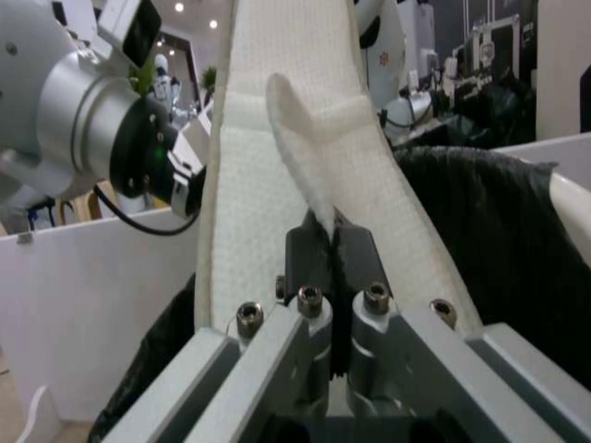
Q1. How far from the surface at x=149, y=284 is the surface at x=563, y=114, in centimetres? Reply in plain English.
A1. Somewhere around 152.9 centimeters.

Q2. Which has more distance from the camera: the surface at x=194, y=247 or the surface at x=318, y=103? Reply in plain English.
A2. The surface at x=194, y=247 lies farther out.

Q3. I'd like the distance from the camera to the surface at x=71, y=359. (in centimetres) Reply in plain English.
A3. I'd say 70.4 centimeters.

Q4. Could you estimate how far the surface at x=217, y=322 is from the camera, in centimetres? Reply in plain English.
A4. Close to 13.8 centimeters.

